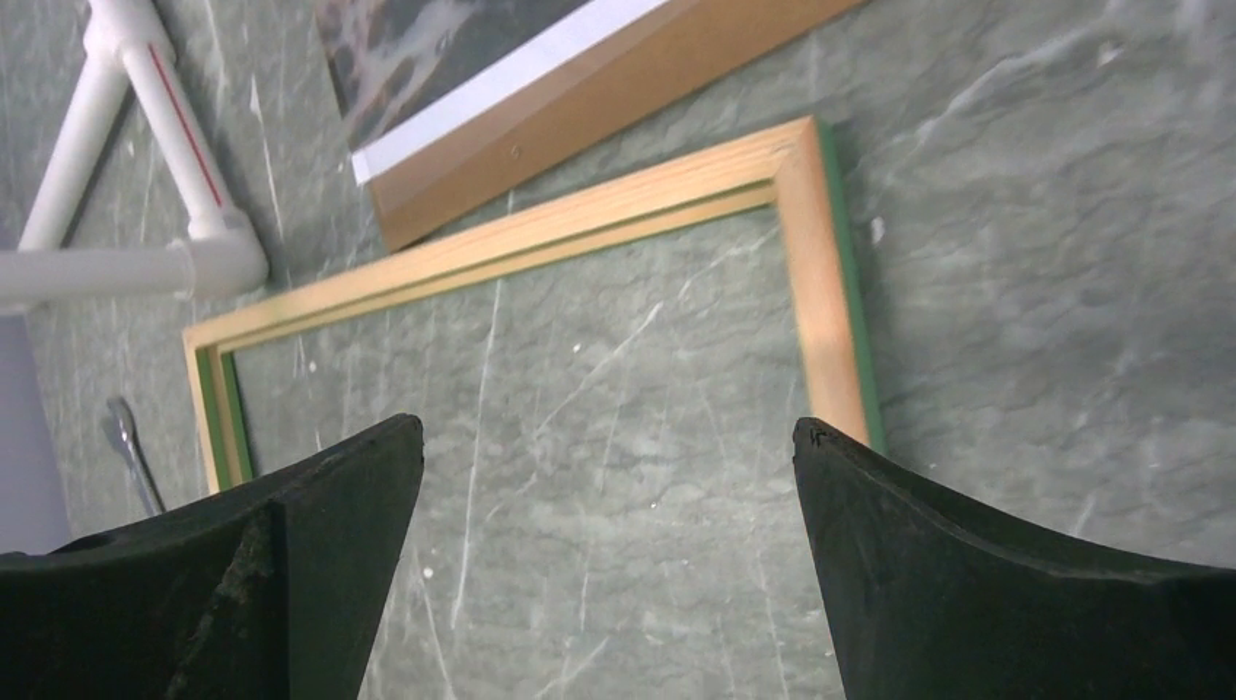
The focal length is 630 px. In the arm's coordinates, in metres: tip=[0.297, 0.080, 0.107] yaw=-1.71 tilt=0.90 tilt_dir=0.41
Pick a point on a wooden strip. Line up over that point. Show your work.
Wooden strip: pixel (805, 207)
Going straight down, the gripper lands at: (762, 367)
Offset right in the image ≈ 0.021 m
Offset up in the image ≈ 0.054 m
Image right, in the arm's axes = (cos(yaw), sin(yaw)) = (cos(-1.71), sin(-1.71)) = (-0.139, -0.990)
Image up, in the arm's axes = (-sin(yaw), cos(yaw)) = (0.990, -0.139)
Move = offset right * image right + offset up * image up = 0.021 * (-0.139, -0.990) + 0.054 * (0.990, -0.139) = (0.051, -0.028) m
Goal = tip + move = (0.297, 0.080) + (0.051, -0.028) = (0.348, 0.052) m
Distance to move = sqrt(0.051^2 + (-0.028)^2) = 0.058 m
Lined up before moving (within 0.02 m)? 0.058 >= 0.02, so no
